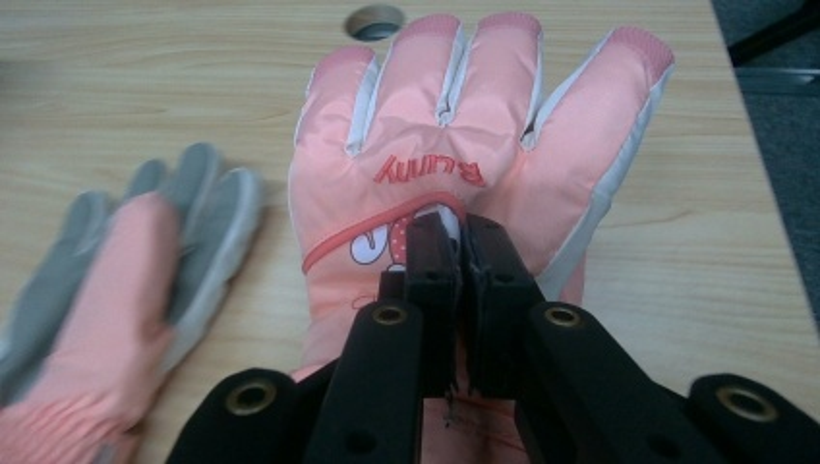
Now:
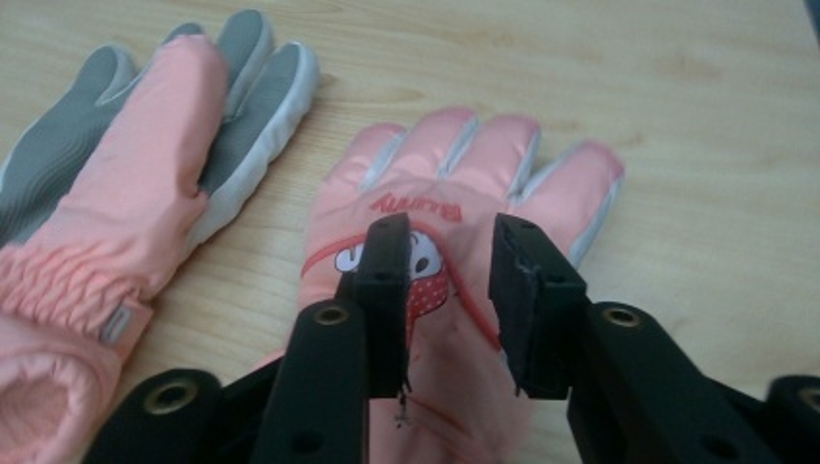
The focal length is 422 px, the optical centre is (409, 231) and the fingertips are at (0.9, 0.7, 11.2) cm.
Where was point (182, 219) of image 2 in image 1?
[147, 361]
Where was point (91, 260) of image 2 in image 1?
[75, 411]
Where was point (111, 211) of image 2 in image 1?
[89, 366]
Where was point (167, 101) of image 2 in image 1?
[125, 261]
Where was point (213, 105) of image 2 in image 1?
[166, 252]
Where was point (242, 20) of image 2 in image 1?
[193, 154]
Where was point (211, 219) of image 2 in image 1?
[179, 345]
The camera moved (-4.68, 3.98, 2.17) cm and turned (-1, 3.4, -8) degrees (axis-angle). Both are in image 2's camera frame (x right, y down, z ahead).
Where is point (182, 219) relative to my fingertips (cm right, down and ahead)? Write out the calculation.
Same point in image 1: (147, 361)
Lens distortion: small
Without the rotation = (147, 361) rotated by (1, -3.4, 8) degrees = (96, 317)
Disparity in y = 317 - 219 = 98 px
Pixels from centre = 317 - 231 = 86 px
Depth = (focal length * move down - pixels from centre * move ahead) / disparity = (422 * 3.98 - 86 * 2.17) / 98 = (1679.56 - 186.62) / 98 = 1492.94 / 98 = 15.2 cm
Right of the camera = (x - centre x) * depth / focal length = (182 - 409) * 15.2 / 422 = -8.2 cm
Down from the camera = (y - centre y) * depth / focal length = (219 - 231) * 15.2 / 422 = -0.4 cm
Offset = (right, down, depth) - fingertips = (-8.2, -0.4, 15.2) - (0.9, 0.7, 11.2) = (-9.1, -1.1, 4.0) cm
Would closing now pinch that exact spot? no
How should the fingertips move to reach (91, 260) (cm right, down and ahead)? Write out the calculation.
Same point in image 1: (75, 411)
Lens distortion: small
Without the rotation = (75, 411) rotated by (1, -3.4, 8) degrees = (12, 360)
Disparity in y = 360 - 260 = 100 px
Pixels from centre = 360 - 231 = 129 px
Depth = (focal length * move down - pixels from centre * move ahead) / disparity = (422 * 3.98 - 129 * 2.17) / 100 = (1679.56 - 279.93) / 100 = 1399.63 / 100 = 14.0 cm
Right of the camera ~ -10.7 cm
Down from the camera ~ 1.0 cm
Offset = (right, down, depth) - fingertips = (-10.7, 1.0, 14.0) - (0.9, 0.7, 11.2) = (-11.6, 0.3, 2.8) cm
Would closing now pinch that exact spot? no
